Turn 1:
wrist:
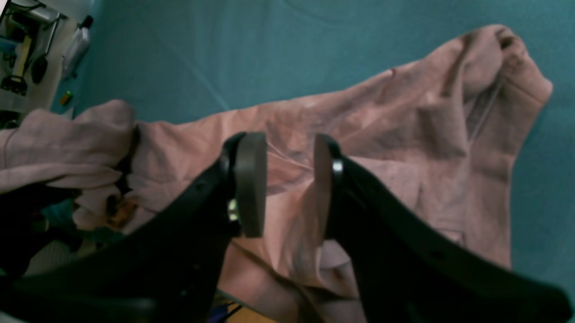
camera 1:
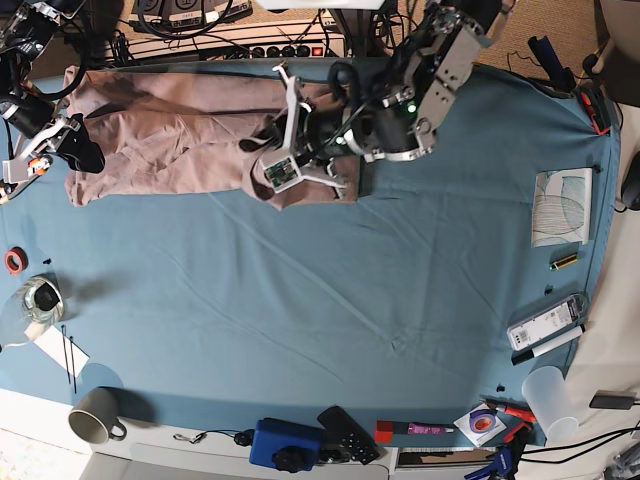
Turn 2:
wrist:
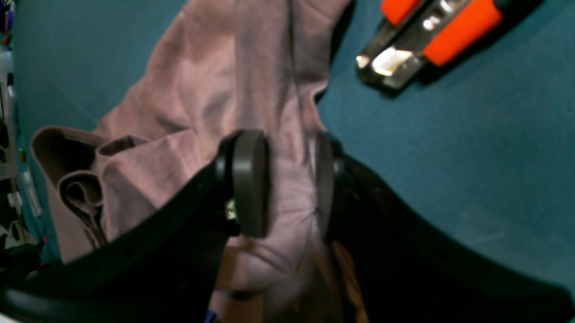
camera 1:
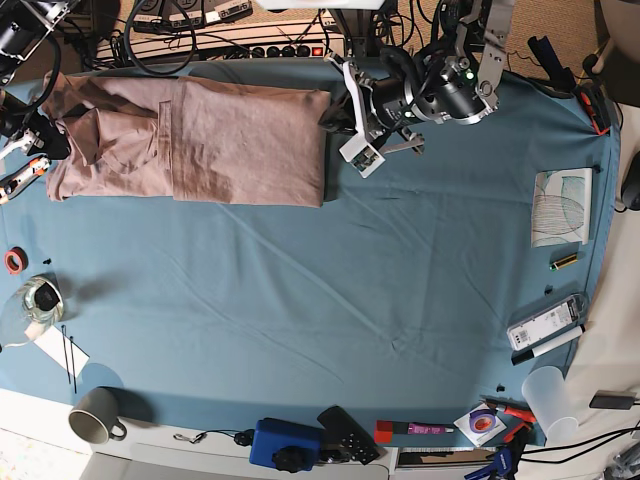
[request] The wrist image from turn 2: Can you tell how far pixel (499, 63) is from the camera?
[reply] 7.9 cm, roughly.
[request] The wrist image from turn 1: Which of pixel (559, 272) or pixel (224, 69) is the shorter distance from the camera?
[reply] Pixel (559, 272) sits closer.
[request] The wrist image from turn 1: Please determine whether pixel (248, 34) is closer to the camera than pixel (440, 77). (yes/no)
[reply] no
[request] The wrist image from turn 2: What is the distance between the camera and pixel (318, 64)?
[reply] Approximately 9.9 cm.
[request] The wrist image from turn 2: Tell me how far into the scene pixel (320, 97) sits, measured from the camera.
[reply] 10.4 cm, roughly.
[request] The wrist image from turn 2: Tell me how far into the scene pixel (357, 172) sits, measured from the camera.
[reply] About 8.4 cm from the camera.
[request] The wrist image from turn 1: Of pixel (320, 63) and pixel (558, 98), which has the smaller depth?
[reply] Looks like pixel (558, 98).
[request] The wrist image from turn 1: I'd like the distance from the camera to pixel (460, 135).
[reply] Estimated at 13.5 cm.
